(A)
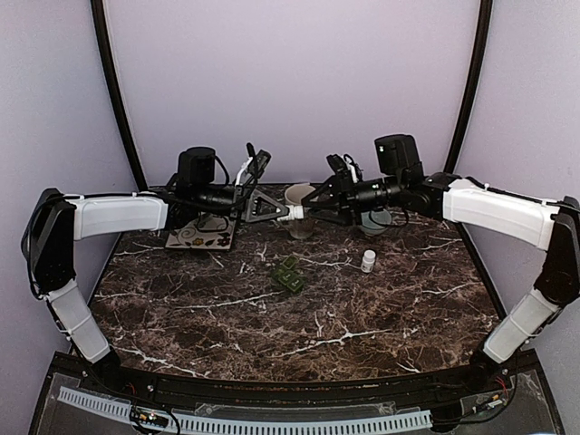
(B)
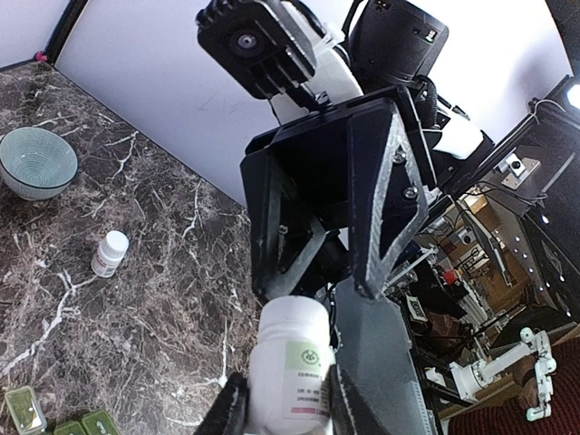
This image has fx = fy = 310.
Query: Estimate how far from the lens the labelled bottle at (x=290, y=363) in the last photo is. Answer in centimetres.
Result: ~8.5 cm
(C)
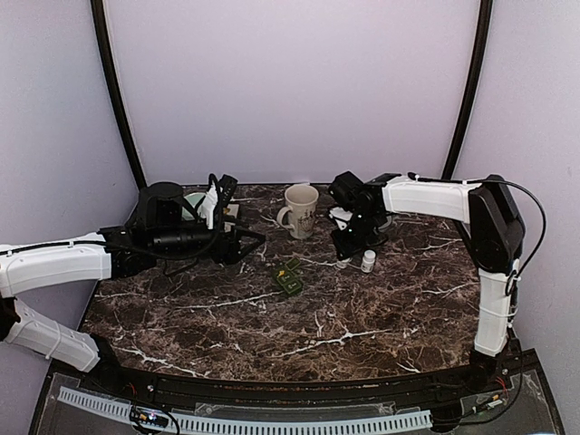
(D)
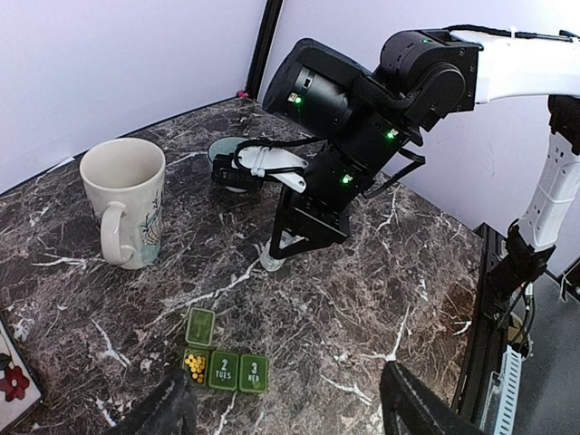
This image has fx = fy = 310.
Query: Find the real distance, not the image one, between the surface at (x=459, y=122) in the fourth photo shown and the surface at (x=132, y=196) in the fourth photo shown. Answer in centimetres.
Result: ~65.8 cm
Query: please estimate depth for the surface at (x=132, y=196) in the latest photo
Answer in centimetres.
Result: ~27.0 cm
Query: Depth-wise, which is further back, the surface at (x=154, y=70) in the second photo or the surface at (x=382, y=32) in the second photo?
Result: the surface at (x=154, y=70) in the second photo
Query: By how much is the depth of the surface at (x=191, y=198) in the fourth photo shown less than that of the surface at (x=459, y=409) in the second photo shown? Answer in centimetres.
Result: 36.9 cm
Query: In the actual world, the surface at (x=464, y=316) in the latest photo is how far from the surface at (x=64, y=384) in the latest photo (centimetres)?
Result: ~55.7 cm
